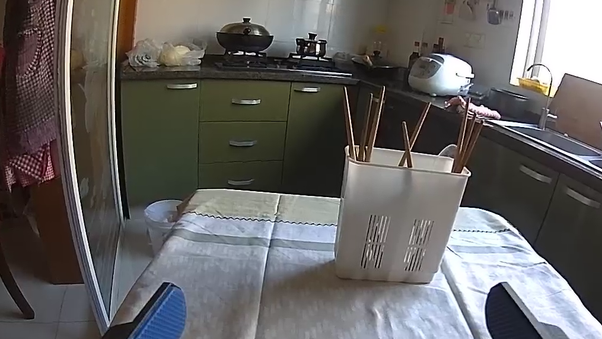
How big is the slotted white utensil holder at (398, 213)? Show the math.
Physical size ≈ 13.6 cm
Edge pixels: (340, 210), (453, 223)
Size in the image = √((453 − 340)² + (223 − 210)²) = 114 px
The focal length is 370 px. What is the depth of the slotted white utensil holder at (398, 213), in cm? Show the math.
Distance = focal length × physical size ÷ size in the image = 370 × 13.6 ÷ 114 = 44.1 cm
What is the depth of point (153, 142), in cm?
164.1
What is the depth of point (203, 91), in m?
1.644
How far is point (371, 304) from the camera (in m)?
0.409
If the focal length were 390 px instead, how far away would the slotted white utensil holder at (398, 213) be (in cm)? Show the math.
Distance = focal length × physical size ÷ size in the image = 390 × 13.6 ÷ 114 = 46.5 cm
